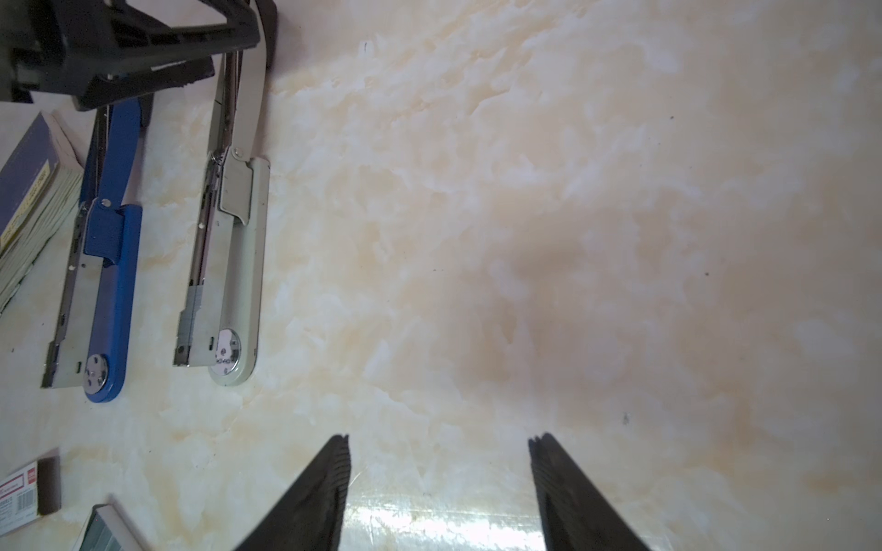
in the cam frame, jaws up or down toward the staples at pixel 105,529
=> down
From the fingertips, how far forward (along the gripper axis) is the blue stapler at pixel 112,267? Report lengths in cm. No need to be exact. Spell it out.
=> seventeen centimetres
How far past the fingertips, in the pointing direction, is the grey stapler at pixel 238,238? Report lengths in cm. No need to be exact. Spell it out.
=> sixteen centimetres
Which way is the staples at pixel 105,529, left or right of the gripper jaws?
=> left
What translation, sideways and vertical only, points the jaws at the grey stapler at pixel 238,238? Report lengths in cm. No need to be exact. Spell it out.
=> fifteen centimetres to the left, one centimetre up
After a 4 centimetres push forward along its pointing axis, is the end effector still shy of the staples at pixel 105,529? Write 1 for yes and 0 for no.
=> 1
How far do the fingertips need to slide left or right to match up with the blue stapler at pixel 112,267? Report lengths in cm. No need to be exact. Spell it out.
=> twenty-seven centimetres to the left
